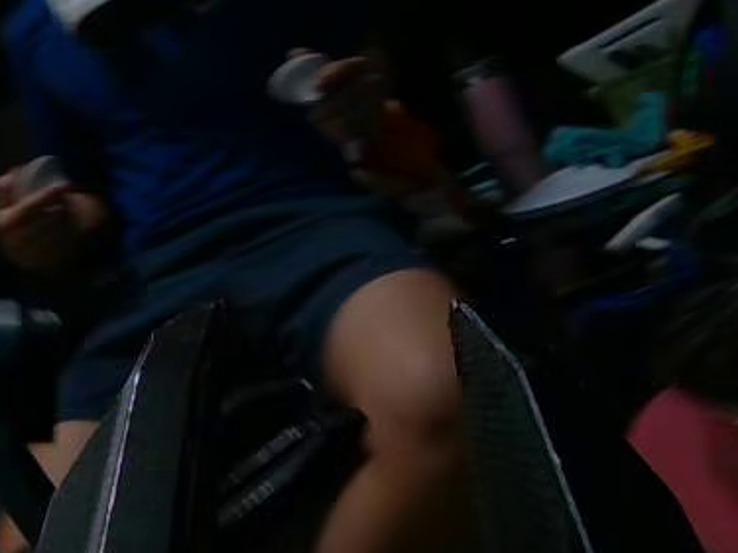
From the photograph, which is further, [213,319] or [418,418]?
[418,418]

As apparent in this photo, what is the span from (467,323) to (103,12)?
879mm

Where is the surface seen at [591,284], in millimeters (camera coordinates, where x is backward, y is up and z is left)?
(-700, -5, -185)

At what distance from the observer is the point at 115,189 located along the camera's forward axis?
983 mm

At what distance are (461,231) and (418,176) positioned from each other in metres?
0.144

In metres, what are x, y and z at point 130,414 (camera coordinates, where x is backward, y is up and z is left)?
(-0.080, -0.014, 0.024)

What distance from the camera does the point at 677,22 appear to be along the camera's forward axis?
41.70 inches

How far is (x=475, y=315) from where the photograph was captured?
109mm

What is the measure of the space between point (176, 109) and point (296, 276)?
27.0 centimetres

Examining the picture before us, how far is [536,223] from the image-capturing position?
3.541ft

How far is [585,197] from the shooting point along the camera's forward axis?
1.002 meters

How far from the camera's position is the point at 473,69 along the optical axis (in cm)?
115.1

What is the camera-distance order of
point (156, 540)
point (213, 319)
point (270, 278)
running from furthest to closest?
1. point (270, 278)
2. point (213, 319)
3. point (156, 540)

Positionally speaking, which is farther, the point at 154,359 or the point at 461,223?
the point at 461,223

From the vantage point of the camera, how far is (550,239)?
3.110ft

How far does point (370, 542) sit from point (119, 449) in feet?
2.065

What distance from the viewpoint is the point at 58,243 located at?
86.4 centimetres

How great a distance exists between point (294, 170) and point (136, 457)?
889 mm

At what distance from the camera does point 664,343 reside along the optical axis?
51.9 cm

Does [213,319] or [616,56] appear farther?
[616,56]

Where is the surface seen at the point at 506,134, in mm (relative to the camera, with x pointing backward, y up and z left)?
(-1183, 209, -199)

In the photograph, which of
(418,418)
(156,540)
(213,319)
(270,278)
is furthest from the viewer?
(270,278)

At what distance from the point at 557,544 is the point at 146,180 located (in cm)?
93.5
